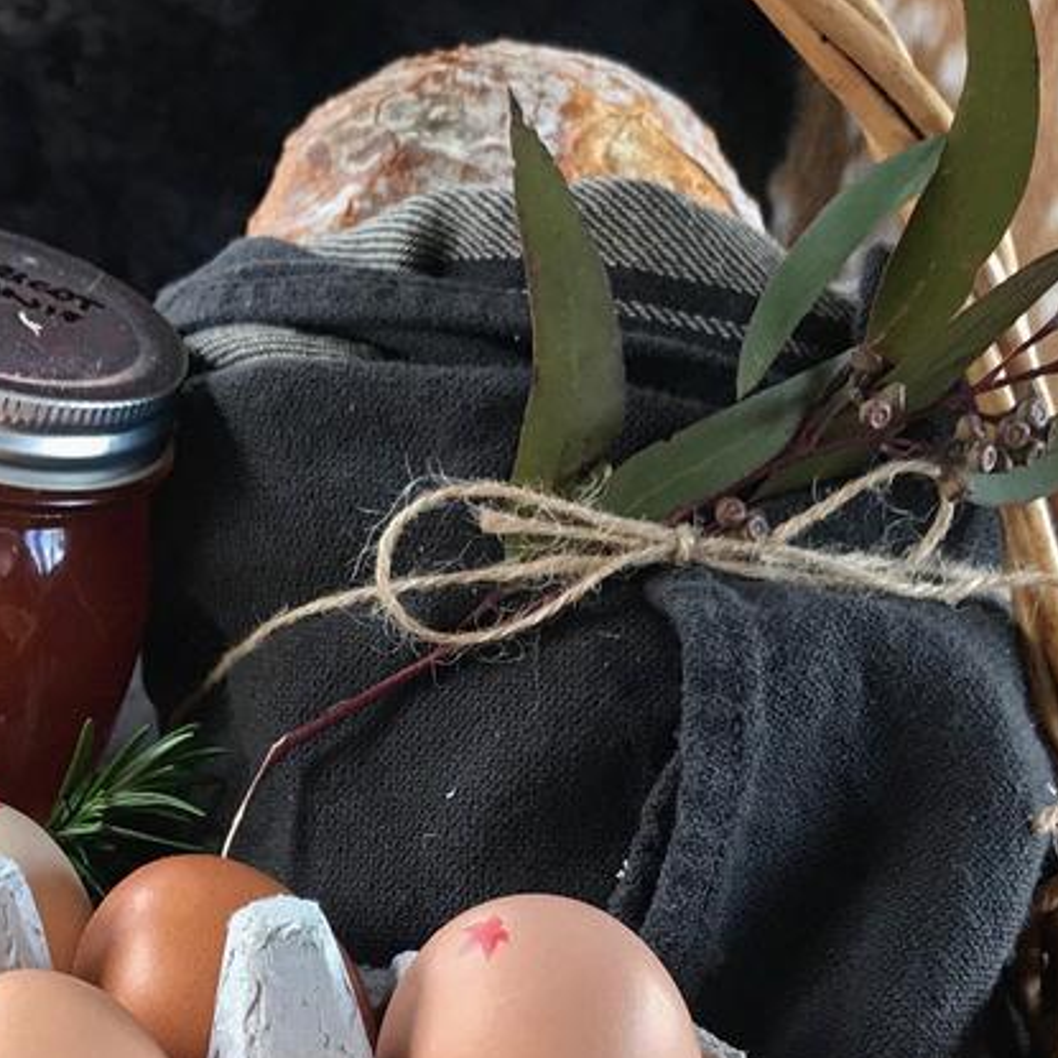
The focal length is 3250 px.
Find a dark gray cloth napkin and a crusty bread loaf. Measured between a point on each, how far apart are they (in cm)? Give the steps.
Dark gray cloth napkin: pixel (638, 743), depth ≈ 50.6 cm
Crusty bread loaf: pixel (475, 136), depth ≈ 65.3 cm
Difference in the image plane ≈ 12.1 cm
Depth difference = 65.3 - 50.6 = 14.7 cm
Straight-line distance = √(difference in the image plane² + depth difference²) = √(12.1² + 14.7²) = 19.0 cm
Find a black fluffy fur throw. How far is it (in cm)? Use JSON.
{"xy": [197, 36], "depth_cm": 87.7}
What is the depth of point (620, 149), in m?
0.656
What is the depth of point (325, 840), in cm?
52.6
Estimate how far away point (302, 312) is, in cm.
56.3
